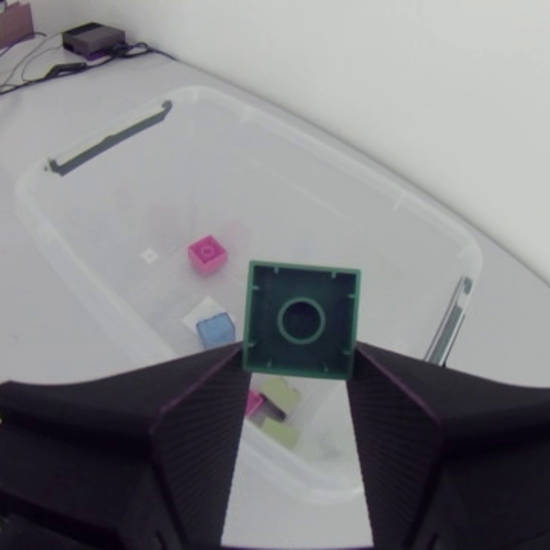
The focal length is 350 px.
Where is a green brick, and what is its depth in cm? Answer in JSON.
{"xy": [303, 318], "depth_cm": 9.8}
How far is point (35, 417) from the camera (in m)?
0.035
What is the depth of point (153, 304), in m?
0.332
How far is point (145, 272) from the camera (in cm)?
35.3
